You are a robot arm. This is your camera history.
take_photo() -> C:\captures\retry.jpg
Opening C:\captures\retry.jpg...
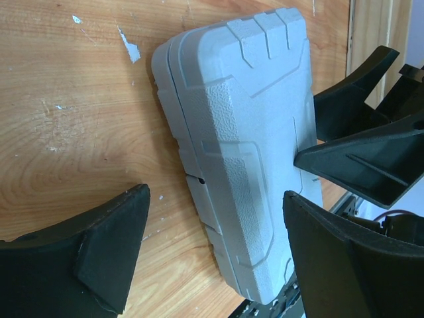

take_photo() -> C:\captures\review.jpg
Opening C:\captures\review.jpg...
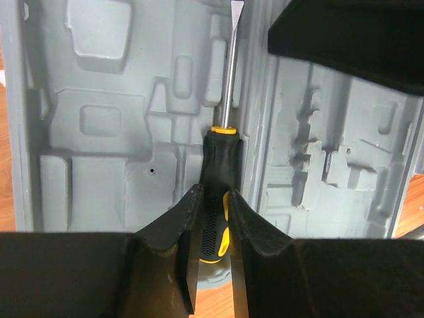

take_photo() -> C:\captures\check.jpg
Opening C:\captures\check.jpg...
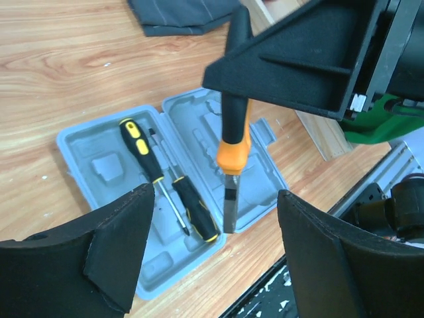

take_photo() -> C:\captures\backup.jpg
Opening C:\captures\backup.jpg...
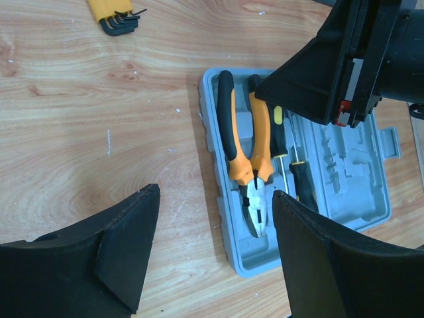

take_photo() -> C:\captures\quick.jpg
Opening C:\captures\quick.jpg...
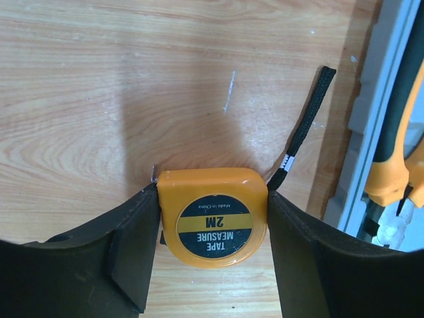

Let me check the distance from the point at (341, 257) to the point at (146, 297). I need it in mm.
94 millimetres
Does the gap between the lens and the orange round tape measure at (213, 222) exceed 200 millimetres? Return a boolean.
False
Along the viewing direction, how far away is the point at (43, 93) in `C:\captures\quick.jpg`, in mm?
127 millimetres
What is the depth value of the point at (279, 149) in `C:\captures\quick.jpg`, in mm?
152 millimetres
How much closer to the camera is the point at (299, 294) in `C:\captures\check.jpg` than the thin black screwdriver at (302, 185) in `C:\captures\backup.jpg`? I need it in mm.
173 millimetres
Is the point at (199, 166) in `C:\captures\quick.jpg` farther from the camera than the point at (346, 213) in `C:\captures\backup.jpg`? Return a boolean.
False
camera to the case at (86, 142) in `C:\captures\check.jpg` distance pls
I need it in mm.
297 millimetres
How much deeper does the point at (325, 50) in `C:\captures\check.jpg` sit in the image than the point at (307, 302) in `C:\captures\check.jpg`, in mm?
37 millimetres
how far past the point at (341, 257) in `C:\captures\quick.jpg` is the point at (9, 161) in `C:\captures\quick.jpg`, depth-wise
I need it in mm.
74 millimetres
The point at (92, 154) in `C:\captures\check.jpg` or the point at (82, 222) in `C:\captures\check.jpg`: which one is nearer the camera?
The point at (82, 222) in `C:\captures\check.jpg`
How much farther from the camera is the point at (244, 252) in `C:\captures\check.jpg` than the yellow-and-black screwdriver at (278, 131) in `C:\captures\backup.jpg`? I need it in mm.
77 millimetres
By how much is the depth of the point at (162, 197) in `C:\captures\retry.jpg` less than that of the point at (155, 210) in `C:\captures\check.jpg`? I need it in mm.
131 millimetres
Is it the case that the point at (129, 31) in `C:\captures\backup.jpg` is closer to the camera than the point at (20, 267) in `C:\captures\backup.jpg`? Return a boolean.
False
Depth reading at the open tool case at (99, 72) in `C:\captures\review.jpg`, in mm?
129 millimetres
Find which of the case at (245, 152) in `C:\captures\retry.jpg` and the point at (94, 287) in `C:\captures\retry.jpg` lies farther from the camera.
The case at (245, 152) in `C:\captures\retry.jpg`
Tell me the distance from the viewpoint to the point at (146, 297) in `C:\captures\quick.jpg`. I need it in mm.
118 millimetres
